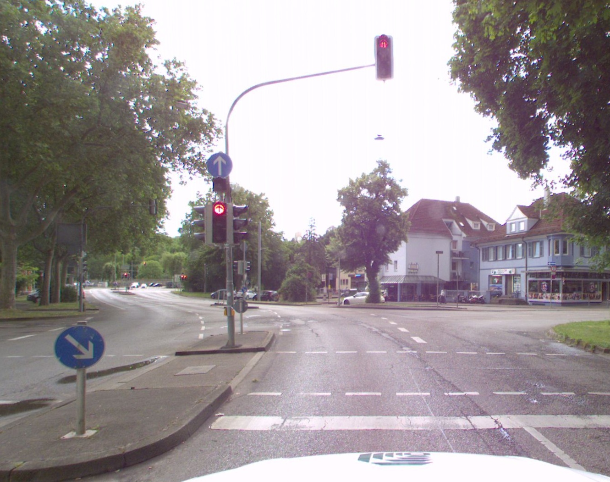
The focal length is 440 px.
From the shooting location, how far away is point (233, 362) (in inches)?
359

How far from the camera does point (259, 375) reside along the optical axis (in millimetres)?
7603

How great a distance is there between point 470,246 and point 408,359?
176 feet

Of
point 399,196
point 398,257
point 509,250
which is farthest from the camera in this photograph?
point 398,257

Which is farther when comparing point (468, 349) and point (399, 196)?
point (399, 196)

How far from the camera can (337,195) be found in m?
36.4

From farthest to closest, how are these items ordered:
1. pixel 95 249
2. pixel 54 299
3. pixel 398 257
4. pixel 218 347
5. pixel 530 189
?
1. pixel 95 249
2. pixel 398 257
3. pixel 54 299
4. pixel 530 189
5. pixel 218 347

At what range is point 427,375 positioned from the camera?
278 inches

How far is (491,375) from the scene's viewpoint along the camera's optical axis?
6.94m

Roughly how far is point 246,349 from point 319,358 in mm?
2052

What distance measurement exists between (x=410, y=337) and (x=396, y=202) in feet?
75.4

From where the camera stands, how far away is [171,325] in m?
19.8

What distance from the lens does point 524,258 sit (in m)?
44.1

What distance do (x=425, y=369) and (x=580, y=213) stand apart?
9.39m

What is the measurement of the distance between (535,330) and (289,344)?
9.59m

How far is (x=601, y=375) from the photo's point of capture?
22.2 ft

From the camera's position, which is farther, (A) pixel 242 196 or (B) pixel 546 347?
(A) pixel 242 196

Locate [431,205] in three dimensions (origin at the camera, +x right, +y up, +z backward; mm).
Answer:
(18155, 5006, -61568)

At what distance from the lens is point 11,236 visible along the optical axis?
86.2 ft

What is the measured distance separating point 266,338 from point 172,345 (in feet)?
8.38

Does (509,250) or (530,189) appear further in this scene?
(509,250)

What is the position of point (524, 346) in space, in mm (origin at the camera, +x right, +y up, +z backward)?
(5788, -2698, -10688)

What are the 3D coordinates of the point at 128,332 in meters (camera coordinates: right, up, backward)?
(-6.01, -3.26, -16.93)
